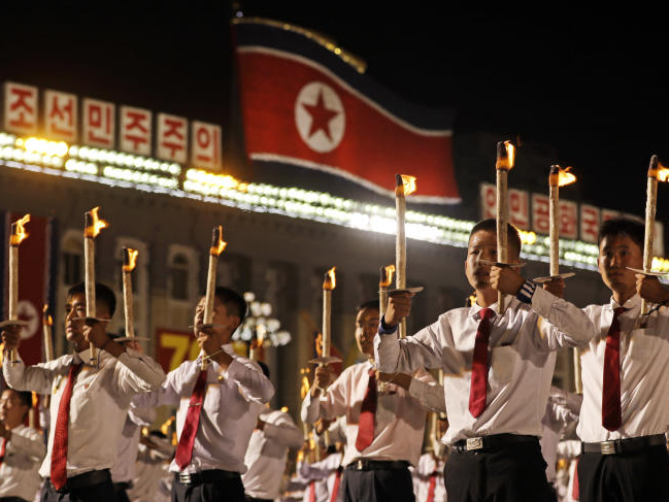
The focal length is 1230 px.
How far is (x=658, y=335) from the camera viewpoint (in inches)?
263

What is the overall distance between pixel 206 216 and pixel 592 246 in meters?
14.5

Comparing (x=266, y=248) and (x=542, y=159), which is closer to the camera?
(x=266, y=248)

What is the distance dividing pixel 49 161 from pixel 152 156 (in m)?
2.90

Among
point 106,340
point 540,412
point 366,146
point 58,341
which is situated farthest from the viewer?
point 366,146

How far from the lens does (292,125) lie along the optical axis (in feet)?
119

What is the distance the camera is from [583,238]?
43648 mm

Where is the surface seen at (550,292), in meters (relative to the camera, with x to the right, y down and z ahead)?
(1.16, 0.22, 6.54)

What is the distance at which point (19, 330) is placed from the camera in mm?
8430

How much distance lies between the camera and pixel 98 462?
799 centimetres

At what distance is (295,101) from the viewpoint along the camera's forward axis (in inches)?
1429

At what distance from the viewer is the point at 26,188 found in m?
33.7

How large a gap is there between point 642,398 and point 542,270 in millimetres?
36752

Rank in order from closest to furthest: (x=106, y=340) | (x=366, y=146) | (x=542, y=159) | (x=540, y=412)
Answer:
(x=540, y=412)
(x=106, y=340)
(x=366, y=146)
(x=542, y=159)

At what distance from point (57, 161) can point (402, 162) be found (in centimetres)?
1117

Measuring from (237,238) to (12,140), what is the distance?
8.76m

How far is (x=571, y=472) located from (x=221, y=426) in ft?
22.8

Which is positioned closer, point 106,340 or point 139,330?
point 106,340

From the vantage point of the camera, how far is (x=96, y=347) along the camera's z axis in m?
8.15

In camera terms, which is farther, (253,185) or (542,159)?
(542,159)

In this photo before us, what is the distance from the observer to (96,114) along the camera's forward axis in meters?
32.7

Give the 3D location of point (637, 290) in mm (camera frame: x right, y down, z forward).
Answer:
(1590, 205, 6418)

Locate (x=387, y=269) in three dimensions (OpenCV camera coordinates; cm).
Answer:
(37, 13, 857)
